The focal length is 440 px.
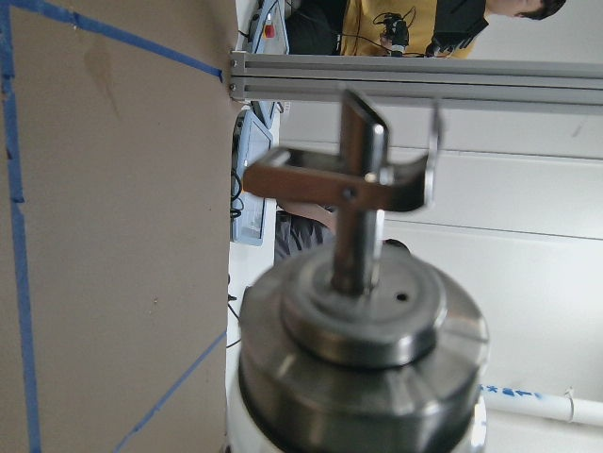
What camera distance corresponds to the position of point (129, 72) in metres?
0.398

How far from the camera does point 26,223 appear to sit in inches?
11.77

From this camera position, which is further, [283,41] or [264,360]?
[283,41]

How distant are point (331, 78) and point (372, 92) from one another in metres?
0.060

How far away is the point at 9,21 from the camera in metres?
0.271

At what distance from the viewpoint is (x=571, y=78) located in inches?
21.05

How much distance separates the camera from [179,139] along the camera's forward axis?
1.651ft

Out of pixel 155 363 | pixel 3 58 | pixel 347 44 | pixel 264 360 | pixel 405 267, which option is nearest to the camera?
pixel 264 360

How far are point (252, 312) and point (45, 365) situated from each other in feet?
0.817

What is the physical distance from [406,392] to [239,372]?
0.063m

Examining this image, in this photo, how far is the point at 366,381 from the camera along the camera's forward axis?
143mm

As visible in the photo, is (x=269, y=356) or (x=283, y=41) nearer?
(x=269, y=356)

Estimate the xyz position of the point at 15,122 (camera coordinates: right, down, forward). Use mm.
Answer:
(-187, -67, 283)

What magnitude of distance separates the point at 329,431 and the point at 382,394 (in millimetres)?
21

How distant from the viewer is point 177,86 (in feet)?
1.598

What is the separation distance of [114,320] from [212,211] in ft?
0.782

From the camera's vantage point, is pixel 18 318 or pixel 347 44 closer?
pixel 18 318

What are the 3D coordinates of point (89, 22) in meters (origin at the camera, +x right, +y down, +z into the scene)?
(-0.167, -0.160, 0.342)

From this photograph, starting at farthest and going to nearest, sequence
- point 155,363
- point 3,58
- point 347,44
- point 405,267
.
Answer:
point 347,44
point 155,363
point 3,58
point 405,267

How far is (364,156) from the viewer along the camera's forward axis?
152 mm

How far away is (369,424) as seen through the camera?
0.447 ft

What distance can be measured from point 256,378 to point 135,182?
322 mm

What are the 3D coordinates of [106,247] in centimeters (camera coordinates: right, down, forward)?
(-17.5, 2.0, 39.0)
